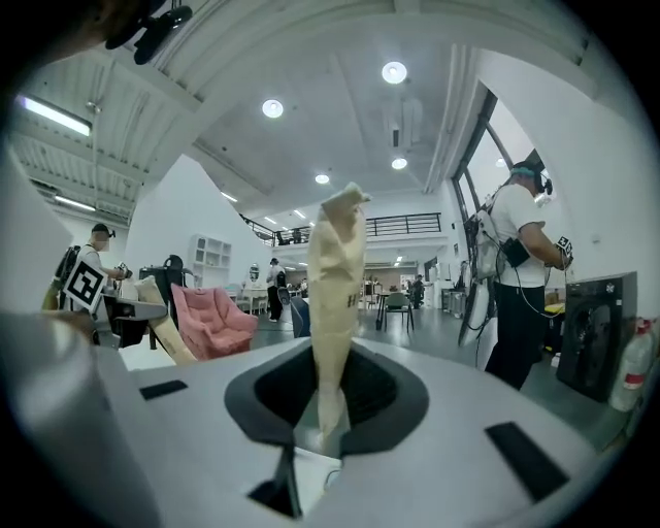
> Which of the pink armchair near (210, 320) and the point at (400, 241) is the camera farther from?
Seen from the camera, of the pink armchair near (210, 320) and the point at (400, 241) the further one is the point at (400, 241).
> Please report the distance between the lens and the point at (430, 194).
From the lens, the point at (430, 194) is about 5.50 meters away.
> Guess how far the point at (311, 141) is from the lens.
From the viewpoint of this photo, the point at (311, 141) is 4.61 meters away.
> the point at (248, 188) or the point at (240, 256) nearer to camera
Weighing the point at (248, 188) against the point at (240, 256) for camera distance, the nearer is the point at (240, 256).
> How far into the scene is the point at (316, 208), counting from the camera?
The distance between the lens and the point at (316, 208) is 8.38 meters.
> What's the range from the camera to the point at (429, 155)?
Seen from the camera, the point at (429, 155) lies at a depth of 4.21 meters.
